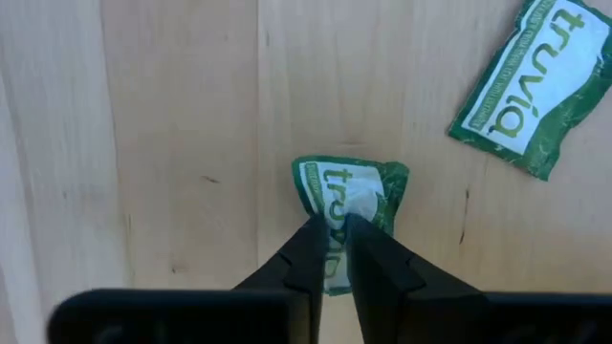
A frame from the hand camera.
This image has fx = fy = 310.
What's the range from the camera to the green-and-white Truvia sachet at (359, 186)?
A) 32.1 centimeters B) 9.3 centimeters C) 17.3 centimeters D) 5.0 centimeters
B)

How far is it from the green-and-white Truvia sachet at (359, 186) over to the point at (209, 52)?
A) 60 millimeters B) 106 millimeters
A)

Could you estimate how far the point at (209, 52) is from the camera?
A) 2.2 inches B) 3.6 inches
B)

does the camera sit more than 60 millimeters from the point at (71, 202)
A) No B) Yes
B)

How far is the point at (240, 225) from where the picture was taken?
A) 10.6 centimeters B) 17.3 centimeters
A)

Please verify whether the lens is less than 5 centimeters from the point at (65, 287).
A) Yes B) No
B)

